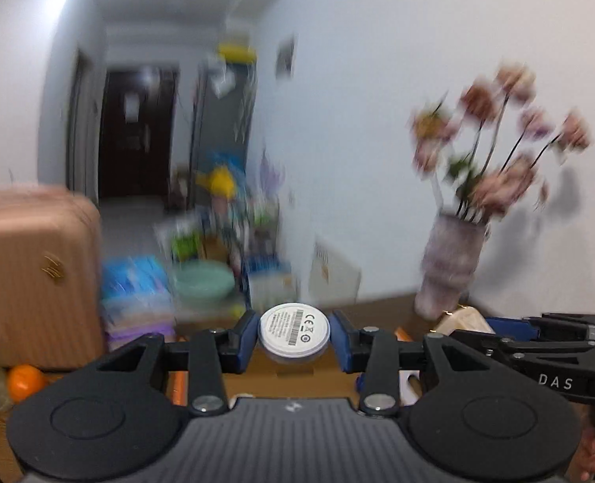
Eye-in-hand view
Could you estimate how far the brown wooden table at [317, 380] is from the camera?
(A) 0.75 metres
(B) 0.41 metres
(B) 0.41 metres
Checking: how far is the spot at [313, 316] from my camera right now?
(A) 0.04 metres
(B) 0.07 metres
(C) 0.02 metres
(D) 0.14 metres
(D) 0.14 metres
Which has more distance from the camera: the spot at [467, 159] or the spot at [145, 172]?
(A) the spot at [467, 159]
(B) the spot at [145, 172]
(B) the spot at [145, 172]
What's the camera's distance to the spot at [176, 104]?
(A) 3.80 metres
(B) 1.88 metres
(A) 3.80 metres
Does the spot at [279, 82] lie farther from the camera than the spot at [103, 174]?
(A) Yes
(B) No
(B) No
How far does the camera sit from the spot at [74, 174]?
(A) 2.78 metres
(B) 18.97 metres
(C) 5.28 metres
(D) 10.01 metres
(A) 2.78 metres
